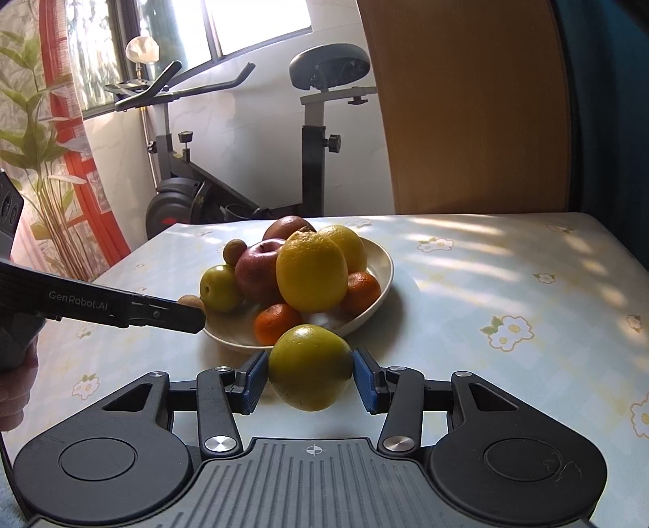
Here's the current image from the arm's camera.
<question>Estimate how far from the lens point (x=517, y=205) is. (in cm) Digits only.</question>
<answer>39.8</answer>
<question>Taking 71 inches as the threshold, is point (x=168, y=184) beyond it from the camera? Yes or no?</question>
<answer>No</answer>
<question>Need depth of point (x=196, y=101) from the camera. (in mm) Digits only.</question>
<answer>1071</answer>
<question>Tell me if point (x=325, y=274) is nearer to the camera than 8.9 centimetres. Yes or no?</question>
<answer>No</answer>
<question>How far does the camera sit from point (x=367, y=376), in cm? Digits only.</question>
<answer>10.5</answer>
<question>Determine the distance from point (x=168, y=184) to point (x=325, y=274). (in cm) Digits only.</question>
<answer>102.0</answer>
